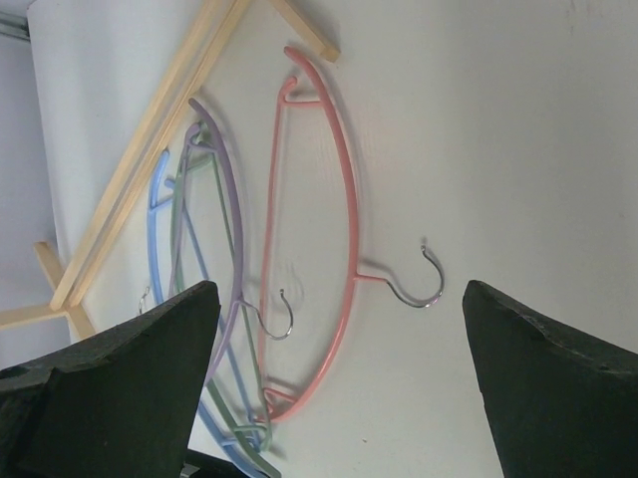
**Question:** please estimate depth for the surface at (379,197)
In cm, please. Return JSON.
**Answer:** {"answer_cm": 38.9}

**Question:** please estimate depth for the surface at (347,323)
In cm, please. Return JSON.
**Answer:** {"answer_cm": 42.3}

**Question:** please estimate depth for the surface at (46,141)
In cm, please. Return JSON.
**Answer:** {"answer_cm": 74.0}

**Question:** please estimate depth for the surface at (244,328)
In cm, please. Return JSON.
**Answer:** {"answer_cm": 50.8}

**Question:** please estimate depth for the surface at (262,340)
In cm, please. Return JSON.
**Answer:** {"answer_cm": 49.3}

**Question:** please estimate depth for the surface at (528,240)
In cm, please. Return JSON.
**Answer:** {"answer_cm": 31.8}

